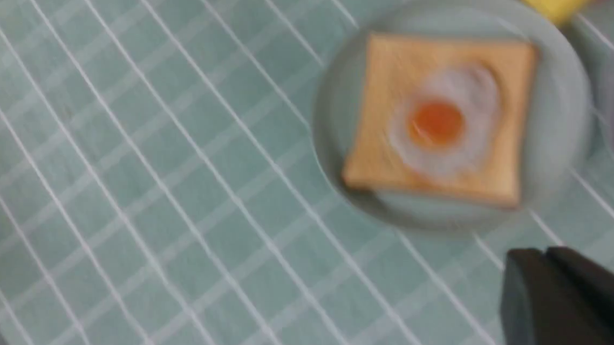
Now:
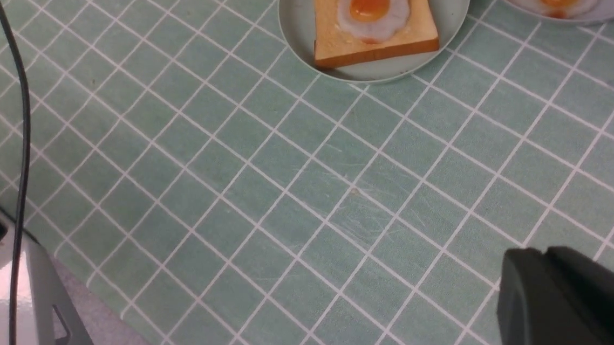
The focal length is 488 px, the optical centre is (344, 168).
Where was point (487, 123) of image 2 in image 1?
hidden
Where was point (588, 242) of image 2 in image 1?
out of view
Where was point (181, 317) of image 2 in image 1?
out of view
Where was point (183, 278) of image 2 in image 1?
out of view
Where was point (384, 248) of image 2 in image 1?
out of view
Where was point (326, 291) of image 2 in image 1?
out of view
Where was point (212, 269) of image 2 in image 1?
out of view
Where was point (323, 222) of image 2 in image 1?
out of view
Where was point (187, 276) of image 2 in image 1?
out of view
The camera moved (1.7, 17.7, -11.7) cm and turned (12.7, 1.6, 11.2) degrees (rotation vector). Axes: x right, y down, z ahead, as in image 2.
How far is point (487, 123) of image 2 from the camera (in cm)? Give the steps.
Same point in image 1: hidden, so can't triangulate
Depth ≈ 43.6 cm
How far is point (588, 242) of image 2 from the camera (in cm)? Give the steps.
Same point in image 1: out of view, so can't triangulate
Depth ≈ 38.7 cm
